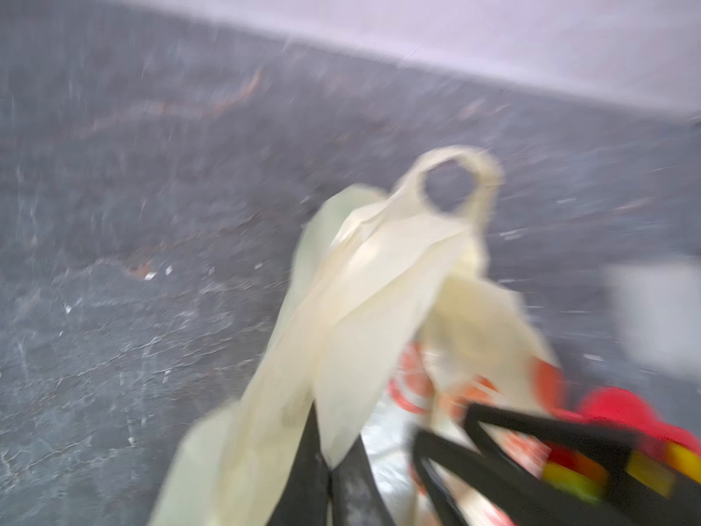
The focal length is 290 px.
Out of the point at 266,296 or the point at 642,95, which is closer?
the point at 266,296

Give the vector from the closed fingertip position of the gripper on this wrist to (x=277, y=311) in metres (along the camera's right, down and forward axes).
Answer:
(-0.057, -0.008, 0.161)

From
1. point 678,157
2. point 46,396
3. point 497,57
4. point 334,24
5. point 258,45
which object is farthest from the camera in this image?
point 678,157

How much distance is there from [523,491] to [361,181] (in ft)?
0.86

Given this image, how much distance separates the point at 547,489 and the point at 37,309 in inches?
12.49

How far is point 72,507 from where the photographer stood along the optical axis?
191 millimetres

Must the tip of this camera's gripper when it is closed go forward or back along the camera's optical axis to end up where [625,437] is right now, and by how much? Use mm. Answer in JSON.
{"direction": "forward", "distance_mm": 36}

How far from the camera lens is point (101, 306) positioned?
0.22 metres

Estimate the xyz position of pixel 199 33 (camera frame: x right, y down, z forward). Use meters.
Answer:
(-0.163, -0.232, 0.299)

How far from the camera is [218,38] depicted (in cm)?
30.4

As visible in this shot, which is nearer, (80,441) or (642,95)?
(80,441)

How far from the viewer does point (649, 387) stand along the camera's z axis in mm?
356

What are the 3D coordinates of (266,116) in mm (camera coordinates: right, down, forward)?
(-88, -144, 299)

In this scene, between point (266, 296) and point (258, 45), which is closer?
point (266, 296)

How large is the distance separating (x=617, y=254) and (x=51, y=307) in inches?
23.35

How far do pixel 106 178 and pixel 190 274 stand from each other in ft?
0.36

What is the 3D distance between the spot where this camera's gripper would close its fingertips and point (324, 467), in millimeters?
24

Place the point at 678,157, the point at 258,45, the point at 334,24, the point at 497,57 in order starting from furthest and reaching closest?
the point at 678,157 → the point at 497,57 → the point at 334,24 → the point at 258,45

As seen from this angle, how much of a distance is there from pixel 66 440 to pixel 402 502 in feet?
0.83

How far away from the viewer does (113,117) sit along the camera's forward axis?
254 millimetres

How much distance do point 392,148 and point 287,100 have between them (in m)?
0.13

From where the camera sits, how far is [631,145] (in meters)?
0.46

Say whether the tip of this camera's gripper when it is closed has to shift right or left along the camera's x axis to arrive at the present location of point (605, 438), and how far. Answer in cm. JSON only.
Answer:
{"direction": "right", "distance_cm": 11.4}

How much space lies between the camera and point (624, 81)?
18.60 inches

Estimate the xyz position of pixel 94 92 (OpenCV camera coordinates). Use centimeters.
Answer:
(-23.9, -14.8, 25.4)

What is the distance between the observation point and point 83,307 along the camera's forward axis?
0.22 metres

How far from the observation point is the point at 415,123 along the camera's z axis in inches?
13.91
